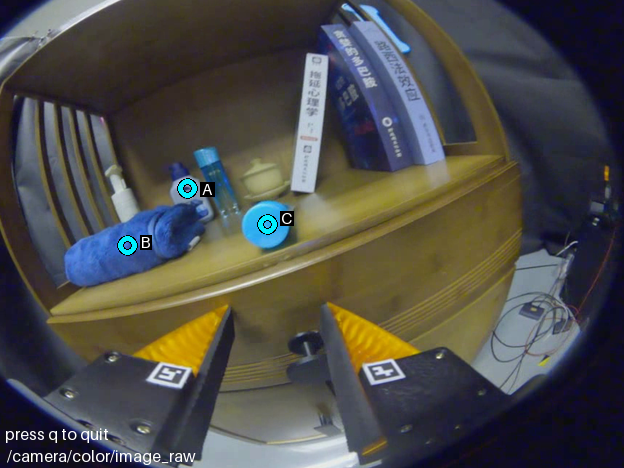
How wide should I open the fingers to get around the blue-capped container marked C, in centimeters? 3.0
